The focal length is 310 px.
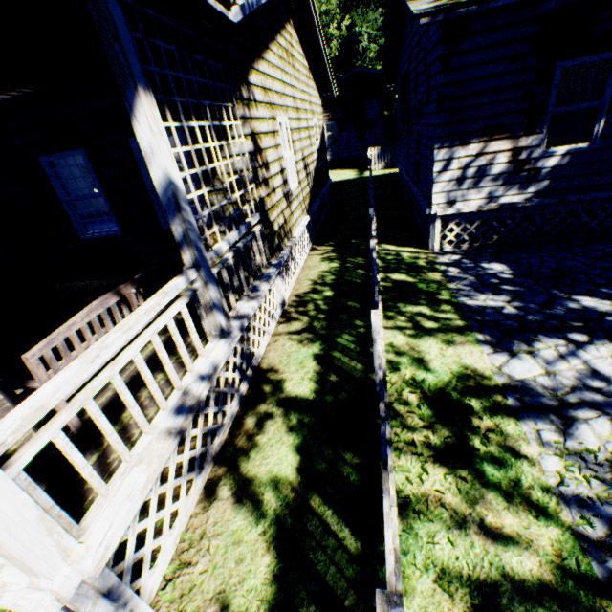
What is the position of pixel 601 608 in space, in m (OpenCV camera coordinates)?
(2.07, 2.12, 2.14)

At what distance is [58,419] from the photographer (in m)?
1.93

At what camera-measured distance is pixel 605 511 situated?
2617 mm

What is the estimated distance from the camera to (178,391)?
122 inches

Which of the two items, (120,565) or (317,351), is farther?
(317,351)

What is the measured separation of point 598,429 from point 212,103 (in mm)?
5902

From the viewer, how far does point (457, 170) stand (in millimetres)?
6883

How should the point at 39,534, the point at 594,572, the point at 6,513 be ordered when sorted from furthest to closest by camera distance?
1. the point at 594,572
2. the point at 39,534
3. the point at 6,513

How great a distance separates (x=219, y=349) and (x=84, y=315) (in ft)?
4.59

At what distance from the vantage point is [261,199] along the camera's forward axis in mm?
5453

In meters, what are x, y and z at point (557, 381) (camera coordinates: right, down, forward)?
(3.17, 0.94, 3.85)

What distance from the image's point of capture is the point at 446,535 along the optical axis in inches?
104

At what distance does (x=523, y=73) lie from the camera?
5.87 meters

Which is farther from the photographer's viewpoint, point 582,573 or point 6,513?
point 582,573

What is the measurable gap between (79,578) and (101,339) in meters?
1.50

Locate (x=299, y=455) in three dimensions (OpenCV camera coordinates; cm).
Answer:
(-7, 173, 353)

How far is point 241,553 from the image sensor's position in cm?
278

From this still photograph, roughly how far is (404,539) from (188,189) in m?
17.0

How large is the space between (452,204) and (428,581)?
7125 mm

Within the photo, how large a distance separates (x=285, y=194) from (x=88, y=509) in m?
6.29

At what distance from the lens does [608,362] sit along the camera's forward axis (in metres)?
3.97

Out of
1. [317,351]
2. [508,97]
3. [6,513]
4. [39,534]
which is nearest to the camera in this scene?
[6,513]

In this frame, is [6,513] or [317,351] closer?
[6,513]
